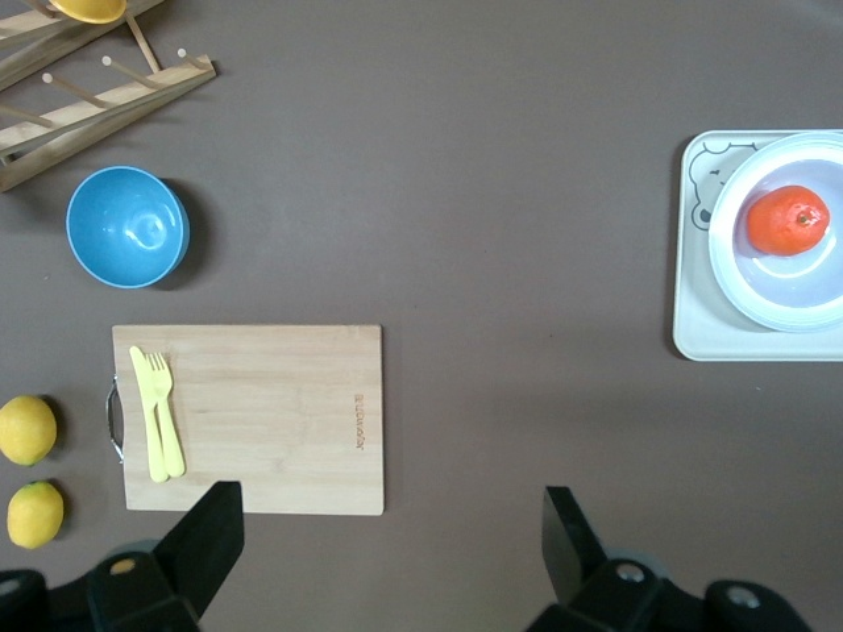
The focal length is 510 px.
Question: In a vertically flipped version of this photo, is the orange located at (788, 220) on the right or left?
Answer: Right.

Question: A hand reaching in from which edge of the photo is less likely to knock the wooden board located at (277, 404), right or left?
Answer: Right.

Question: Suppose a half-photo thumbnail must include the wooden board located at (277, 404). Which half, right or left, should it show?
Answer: Left.

